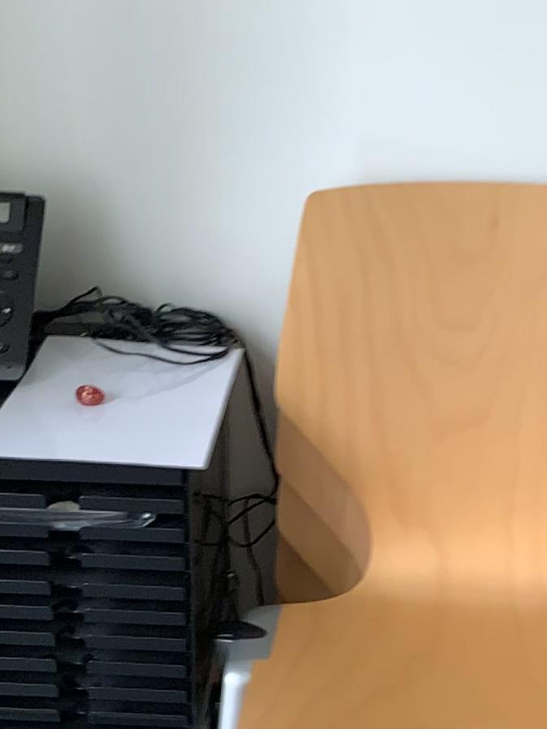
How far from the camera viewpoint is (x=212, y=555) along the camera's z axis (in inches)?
61.7

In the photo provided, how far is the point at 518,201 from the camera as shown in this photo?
1340 millimetres

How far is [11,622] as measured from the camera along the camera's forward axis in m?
1.27

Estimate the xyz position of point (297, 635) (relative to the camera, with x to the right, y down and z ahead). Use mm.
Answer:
(24, 266, 1266)

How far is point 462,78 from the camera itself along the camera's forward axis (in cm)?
135

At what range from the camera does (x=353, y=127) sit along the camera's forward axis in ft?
4.54

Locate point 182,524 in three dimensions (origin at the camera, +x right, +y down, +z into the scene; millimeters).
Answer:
(-86, 150, 1209)

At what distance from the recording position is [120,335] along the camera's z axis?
1.41 m

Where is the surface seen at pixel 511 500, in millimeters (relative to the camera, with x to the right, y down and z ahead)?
(250, 143, 1360)

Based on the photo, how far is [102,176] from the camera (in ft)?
4.75

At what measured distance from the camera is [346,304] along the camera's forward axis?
4.44 feet

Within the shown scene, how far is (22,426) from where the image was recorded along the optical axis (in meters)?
1.19

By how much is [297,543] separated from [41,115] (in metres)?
0.54
